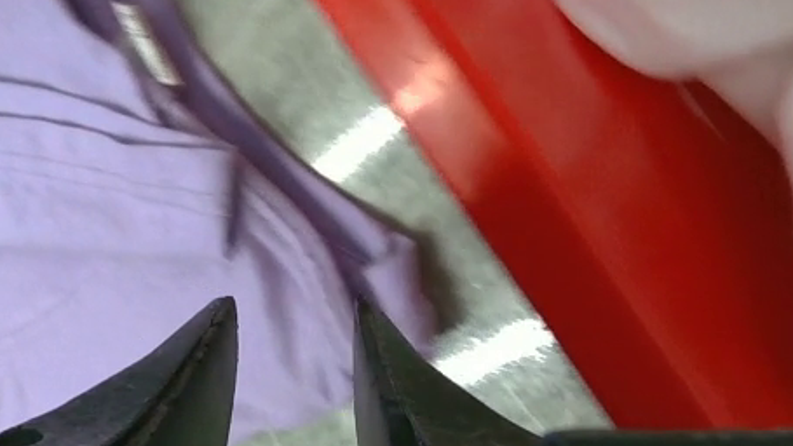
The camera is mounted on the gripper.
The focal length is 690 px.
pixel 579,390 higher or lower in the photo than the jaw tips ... lower
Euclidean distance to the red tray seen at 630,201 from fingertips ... 7.4 cm
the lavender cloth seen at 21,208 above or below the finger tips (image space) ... above
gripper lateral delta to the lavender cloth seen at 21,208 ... 10.8 cm to the left
